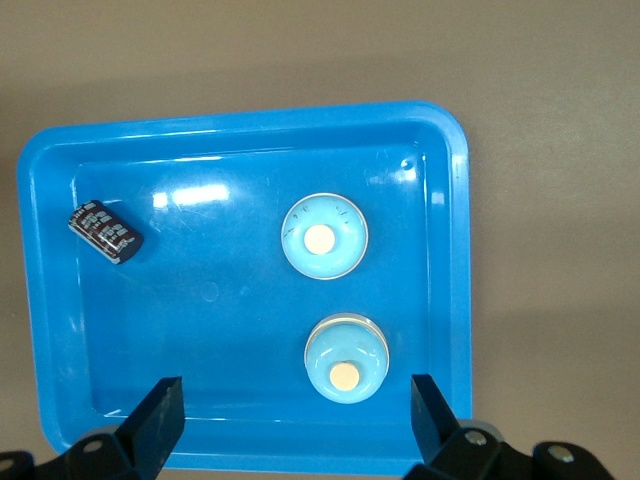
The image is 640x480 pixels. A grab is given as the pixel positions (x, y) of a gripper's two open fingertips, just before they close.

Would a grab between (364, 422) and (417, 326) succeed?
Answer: No

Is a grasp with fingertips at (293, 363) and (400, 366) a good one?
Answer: Yes

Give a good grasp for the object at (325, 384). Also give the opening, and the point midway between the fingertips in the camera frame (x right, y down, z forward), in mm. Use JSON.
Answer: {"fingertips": [[291, 345], [401, 362]], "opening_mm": 83, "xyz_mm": [18, 84, 289]}

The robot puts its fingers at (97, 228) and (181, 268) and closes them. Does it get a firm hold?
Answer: No

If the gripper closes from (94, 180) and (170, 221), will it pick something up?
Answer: No

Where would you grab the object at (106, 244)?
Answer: [[87, 258], [142, 198]]

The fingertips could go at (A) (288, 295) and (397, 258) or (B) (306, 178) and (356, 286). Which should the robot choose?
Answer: B

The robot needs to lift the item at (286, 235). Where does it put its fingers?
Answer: [[296, 186], [352, 285]]

